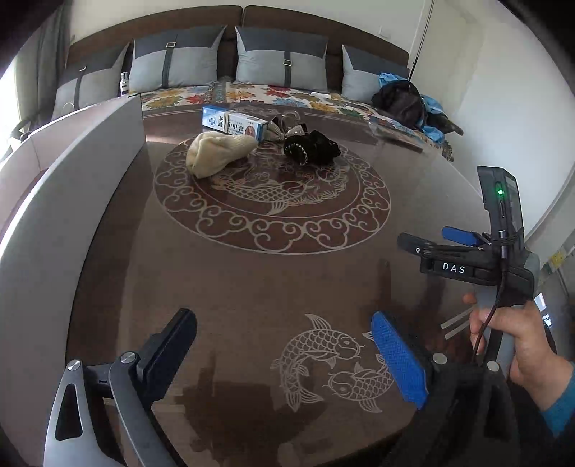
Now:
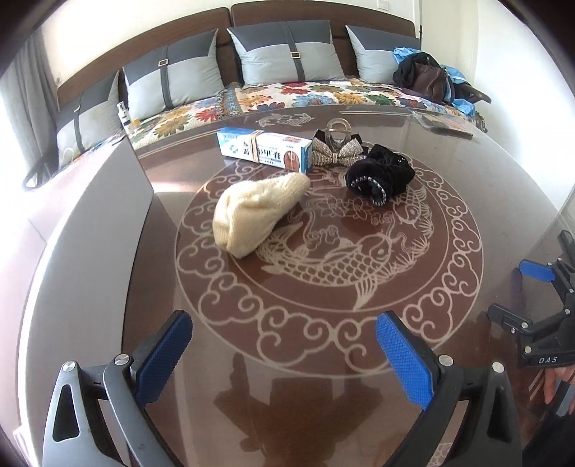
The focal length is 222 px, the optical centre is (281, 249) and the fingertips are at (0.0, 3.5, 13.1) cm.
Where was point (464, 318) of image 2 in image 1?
[359, 242]
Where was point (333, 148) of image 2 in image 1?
[283, 130]
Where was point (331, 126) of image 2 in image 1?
[285, 114]
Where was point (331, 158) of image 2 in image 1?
[279, 136]
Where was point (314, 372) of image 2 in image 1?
[231, 244]
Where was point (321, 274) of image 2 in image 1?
[250, 194]
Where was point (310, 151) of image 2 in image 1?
[265, 128]
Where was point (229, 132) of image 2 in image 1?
[211, 108]
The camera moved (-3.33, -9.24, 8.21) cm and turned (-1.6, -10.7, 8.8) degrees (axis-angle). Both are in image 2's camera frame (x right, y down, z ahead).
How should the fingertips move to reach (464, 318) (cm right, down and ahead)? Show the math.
Same point in image 1: (359, 242)
Lens distortion: too large to triangulate
Estimated depth ≈ 14.0 cm
Right of the camera ≈ 16.4 cm
Down from the camera ≈ 6.2 cm
From the fingertips = (right, down, depth) - fingertips = (16.4, 6.2, 14.0) - (0.0, 3.5, 13.1) = (16.4, 2.7, 0.9) cm
Is that point where the fingertips would close? no
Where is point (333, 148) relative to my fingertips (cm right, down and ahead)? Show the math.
Same point in image 1: (283, 130)
Lens distortion: too large to triangulate
Estimated depth ≈ 26.1 cm
Right of the camera ≈ 6.8 cm
Down from the camera ≈ -13.1 cm
From the fingertips = (right, down, depth) - fingertips = (6.8, -13.1, 26.1) - (0.0, 3.5, 13.1) = (6.8, -16.6, 13.0) cm
Is that point where the fingertips would close? no
